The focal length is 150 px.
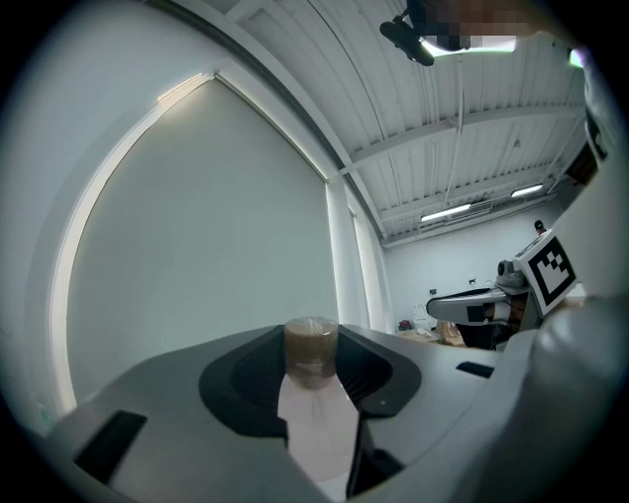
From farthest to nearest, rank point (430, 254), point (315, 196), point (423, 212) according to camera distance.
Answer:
point (430, 254)
point (423, 212)
point (315, 196)

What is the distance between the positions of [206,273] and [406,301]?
4697mm

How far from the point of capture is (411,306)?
12.046 feet

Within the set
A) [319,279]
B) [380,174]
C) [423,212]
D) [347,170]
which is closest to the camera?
[319,279]

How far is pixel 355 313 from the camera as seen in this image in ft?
4.00

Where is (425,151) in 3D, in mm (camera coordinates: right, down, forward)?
(1619, -1459, 1647)

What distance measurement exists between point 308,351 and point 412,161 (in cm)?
273.7

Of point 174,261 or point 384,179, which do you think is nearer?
point 174,261

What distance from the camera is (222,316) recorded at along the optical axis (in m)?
0.45

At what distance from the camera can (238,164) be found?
670mm

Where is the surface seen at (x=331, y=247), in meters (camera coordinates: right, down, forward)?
(0.166, -0.044, 1.468)

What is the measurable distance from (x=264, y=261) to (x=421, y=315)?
4164 millimetres

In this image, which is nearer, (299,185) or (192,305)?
(192,305)

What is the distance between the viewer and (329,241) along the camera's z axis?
1459 mm

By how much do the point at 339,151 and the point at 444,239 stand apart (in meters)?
4.14

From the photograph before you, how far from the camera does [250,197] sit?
704 mm

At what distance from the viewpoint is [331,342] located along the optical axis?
0.09m

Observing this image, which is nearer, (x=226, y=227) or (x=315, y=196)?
(x=226, y=227)

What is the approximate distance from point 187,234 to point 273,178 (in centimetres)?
67.1

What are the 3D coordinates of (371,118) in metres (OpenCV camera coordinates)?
(0.643, -1.495, 1.284)

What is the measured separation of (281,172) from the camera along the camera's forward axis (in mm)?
1008

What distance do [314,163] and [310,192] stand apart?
454 millimetres

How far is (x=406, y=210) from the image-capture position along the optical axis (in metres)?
2.89
